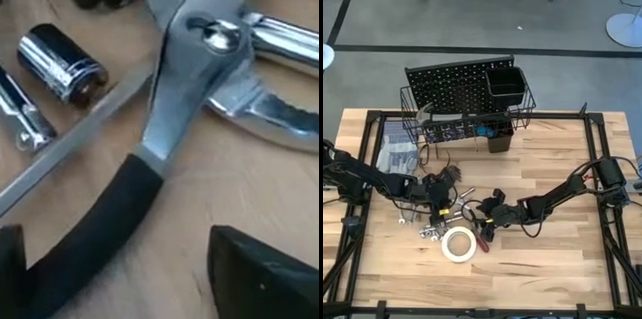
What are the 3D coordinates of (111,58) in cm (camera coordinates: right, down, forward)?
(-1.5, -3.1, 15.0)

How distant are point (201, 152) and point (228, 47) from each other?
0.031 meters

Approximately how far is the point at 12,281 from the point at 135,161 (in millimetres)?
46

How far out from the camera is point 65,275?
0.104 m

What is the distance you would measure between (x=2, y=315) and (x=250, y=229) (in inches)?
2.47

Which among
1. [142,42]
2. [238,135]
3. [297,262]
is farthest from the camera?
[142,42]

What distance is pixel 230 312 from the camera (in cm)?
9.9

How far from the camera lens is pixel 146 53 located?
0.150 m

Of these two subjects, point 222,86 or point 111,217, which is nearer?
point 111,217

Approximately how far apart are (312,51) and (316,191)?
0.131 ft

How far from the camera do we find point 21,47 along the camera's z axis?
140 millimetres

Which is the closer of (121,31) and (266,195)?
(266,195)

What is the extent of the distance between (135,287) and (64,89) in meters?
0.057

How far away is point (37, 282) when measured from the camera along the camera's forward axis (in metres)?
0.102

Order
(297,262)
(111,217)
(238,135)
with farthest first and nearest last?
(238,135) → (111,217) → (297,262)

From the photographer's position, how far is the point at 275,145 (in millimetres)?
132

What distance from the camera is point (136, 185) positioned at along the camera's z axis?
0.380ft

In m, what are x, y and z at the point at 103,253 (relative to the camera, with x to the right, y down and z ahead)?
(-0.013, 0.021, 0.108)

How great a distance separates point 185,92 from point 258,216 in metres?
0.037

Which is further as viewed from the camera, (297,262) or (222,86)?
(222,86)

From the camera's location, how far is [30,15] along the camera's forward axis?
0.527 ft

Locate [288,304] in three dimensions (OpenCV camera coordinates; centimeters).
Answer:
(2.0, 2.3, 8.0)

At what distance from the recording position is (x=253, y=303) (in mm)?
90
